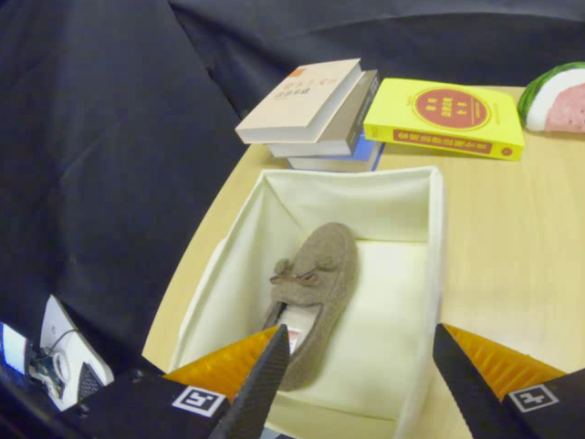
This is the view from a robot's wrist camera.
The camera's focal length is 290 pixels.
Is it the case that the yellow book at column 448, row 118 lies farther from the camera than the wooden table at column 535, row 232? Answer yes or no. Yes.
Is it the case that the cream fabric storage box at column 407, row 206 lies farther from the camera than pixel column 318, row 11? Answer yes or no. No.
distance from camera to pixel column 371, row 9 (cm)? Approximately 54.3 cm.
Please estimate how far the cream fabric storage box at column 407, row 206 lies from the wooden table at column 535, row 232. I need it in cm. Approximately 20.5 cm.
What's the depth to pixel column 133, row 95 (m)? Approximately 0.751 m.
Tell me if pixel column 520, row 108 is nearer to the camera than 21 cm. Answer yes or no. No.
